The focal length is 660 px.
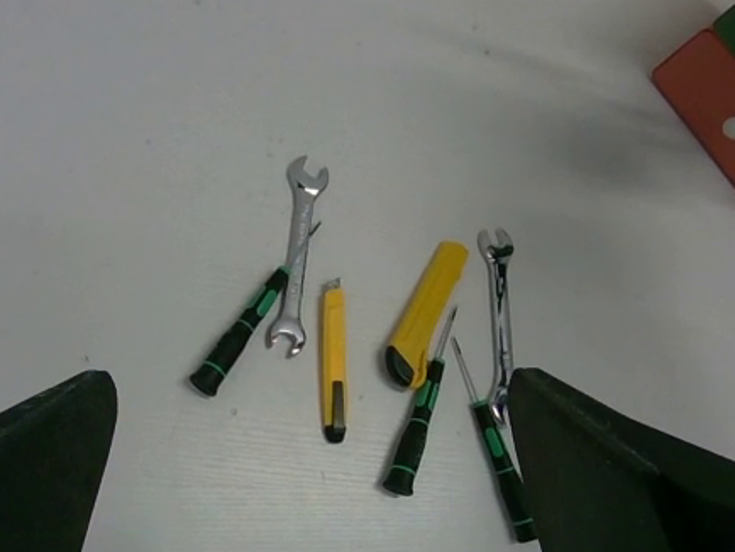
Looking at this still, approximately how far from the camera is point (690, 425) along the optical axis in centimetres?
53.5

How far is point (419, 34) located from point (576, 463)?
512 mm

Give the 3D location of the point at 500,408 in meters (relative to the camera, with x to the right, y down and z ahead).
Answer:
(0.093, 0.094, 0.466)

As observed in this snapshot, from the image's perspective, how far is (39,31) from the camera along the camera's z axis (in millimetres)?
425

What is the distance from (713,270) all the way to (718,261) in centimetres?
1.4

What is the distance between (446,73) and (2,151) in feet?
1.134

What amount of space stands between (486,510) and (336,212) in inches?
8.93

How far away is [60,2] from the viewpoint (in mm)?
438

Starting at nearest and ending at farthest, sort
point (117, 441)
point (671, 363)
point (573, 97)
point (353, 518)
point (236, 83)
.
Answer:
1. point (117, 441)
2. point (353, 518)
3. point (236, 83)
4. point (671, 363)
5. point (573, 97)

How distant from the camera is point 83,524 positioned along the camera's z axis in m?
0.128

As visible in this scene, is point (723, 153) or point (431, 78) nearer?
point (431, 78)

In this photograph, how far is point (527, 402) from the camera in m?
0.138

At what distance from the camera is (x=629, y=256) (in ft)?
1.887

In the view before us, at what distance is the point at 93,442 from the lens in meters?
0.133

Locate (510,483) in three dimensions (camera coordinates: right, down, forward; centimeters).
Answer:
(9.6, 13.9, 44.1)

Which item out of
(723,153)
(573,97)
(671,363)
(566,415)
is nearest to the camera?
(566,415)

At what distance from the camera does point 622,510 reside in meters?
0.092

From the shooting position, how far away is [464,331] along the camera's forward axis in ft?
1.569

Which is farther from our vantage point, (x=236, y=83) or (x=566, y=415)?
(x=236, y=83)

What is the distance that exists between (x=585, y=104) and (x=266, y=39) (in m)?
0.302

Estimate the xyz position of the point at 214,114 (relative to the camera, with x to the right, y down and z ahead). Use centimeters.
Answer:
(-10.6, -11.1, 45.6)

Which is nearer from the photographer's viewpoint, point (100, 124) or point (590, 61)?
point (100, 124)

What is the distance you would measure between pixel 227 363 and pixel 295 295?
0.067m
